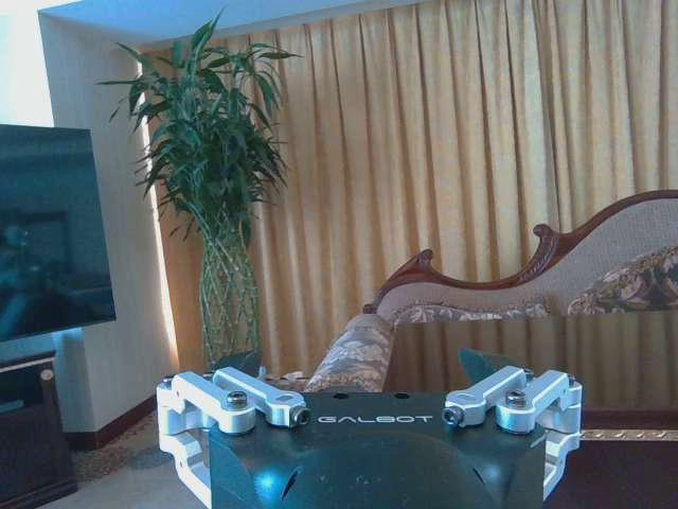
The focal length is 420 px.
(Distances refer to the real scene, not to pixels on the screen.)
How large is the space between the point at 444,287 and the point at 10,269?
1.963 metres

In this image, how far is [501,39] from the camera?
239.2 cm

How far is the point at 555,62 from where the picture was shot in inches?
93.44

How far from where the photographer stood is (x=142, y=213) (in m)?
2.696

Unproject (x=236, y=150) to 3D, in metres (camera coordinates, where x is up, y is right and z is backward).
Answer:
(0.524, -0.496, -1.987)

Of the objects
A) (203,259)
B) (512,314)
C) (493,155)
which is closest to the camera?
(512,314)

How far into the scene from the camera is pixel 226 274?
2.081 metres

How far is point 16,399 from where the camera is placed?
175.4 cm

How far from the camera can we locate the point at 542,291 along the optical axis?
1.931m

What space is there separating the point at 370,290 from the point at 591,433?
2184mm

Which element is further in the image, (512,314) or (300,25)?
(300,25)

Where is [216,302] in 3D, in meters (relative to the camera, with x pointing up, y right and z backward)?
(-0.216, -0.625, -2.099)

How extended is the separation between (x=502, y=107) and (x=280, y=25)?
57.36 inches

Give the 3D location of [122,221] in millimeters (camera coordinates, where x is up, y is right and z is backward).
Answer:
(234, -1321, -2509)

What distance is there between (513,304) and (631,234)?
61.2 cm

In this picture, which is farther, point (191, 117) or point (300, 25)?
point (300, 25)

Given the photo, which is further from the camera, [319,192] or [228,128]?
[319,192]

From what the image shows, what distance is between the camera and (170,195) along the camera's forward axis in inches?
77.34

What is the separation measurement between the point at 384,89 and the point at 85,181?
1.727 metres

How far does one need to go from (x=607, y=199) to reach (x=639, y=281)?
908 mm

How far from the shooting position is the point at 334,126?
2618 millimetres

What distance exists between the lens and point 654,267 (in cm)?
165.3

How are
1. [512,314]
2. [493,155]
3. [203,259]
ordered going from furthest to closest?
[493,155]
[203,259]
[512,314]
